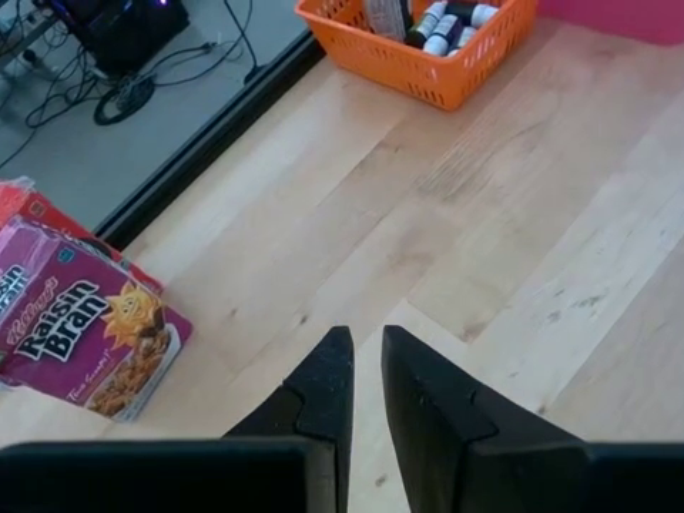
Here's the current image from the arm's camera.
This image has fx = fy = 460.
Query: What's the distance from my viewpoint to the surface at [203, 332] in cm? Answer in JSON.
Result: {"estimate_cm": 30.2}
Query: Which one is more distant from the lens: the surface at [431, 372] or the pink Raisin Bran carton at [61, 327]? Answer in JSON.
Result: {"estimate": "pink Raisin Bran carton at [61, 327]"}
Query: From where the camera is, is the surface at [12, 161] the more distant one compared to the surface at [99, 217]? Answer in JSON.
Result: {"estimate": true}
Query: What depth would a depth sensor at the camera report for the surface at [7, 79] in cm? Answer in JSON.
Result: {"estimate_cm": 255.4}
